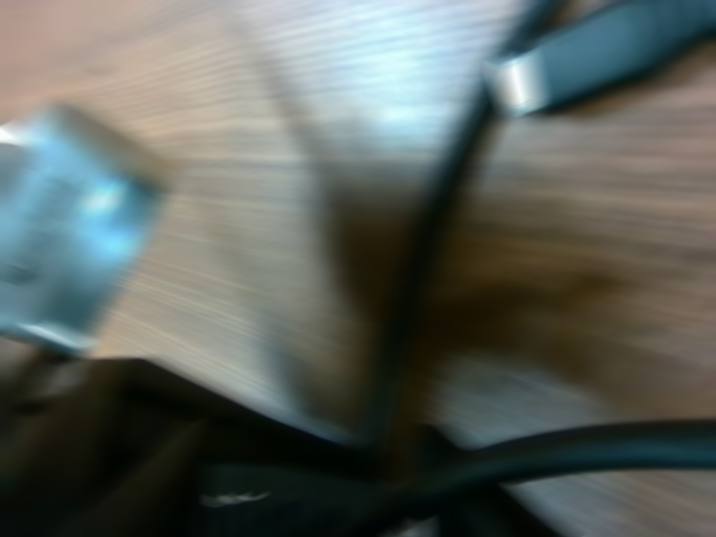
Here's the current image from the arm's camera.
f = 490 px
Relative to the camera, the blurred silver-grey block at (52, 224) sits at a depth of nine centimetres.
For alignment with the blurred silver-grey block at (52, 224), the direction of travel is left.
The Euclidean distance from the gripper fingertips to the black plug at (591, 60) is nine centimetres.
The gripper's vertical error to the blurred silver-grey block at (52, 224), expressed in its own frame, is four centimetres up.
